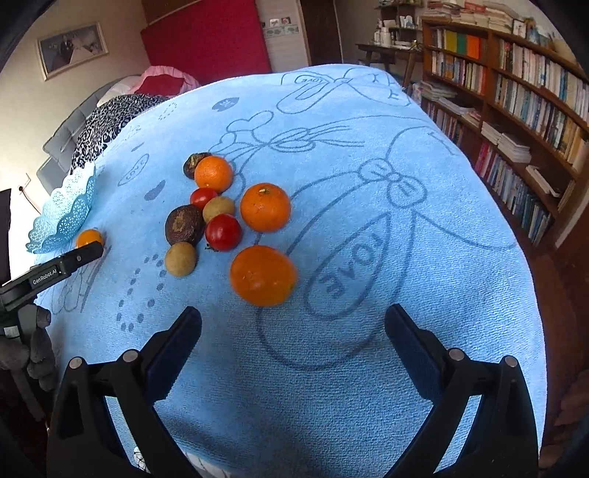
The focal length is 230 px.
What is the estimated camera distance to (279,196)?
0.540ft

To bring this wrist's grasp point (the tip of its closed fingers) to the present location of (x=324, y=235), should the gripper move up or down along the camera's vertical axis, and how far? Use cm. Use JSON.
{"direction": "up", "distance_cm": 4.2}

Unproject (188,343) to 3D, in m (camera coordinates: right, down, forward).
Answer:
(-0.048, 0.047, 0.089)

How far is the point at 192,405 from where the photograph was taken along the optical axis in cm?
10.0

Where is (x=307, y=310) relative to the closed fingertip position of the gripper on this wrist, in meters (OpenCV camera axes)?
(0.008, 0.006, 0.005)

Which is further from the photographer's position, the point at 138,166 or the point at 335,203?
the point at 138,166

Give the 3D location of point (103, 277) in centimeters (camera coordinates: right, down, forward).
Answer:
(-20.2, 3.8, 17.9)

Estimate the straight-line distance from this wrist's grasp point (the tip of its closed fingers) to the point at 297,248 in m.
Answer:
0.047

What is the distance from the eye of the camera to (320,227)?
0.563 ft

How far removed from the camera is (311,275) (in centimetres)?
14.9

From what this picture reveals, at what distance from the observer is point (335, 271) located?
0.148 meters

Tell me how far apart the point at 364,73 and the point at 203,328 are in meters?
0.548

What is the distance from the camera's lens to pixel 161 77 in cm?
150.1

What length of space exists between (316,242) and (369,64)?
327.3 centimetres

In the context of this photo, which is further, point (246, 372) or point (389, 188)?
point (389, 188)

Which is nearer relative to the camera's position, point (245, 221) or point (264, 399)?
point (264, 399)

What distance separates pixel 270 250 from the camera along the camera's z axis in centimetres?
13.5

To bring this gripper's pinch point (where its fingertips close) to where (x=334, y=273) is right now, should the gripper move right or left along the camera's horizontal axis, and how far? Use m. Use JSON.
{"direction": "right", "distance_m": 0.027}

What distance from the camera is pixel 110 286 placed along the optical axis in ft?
0.552

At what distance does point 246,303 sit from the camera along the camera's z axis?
0.474 feet

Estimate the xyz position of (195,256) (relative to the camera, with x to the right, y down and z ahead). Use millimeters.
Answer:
(-76, 11, 167)

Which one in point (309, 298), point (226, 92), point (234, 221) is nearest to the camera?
point (309, 298)

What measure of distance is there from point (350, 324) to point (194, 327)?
0.281ft

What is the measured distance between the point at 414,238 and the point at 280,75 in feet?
1.666

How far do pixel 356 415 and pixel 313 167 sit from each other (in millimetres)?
211

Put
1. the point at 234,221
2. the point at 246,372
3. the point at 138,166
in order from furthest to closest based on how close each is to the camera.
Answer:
the point at 138,166 > the point at 234,221 > the point at 246,372

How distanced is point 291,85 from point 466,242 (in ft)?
1.467
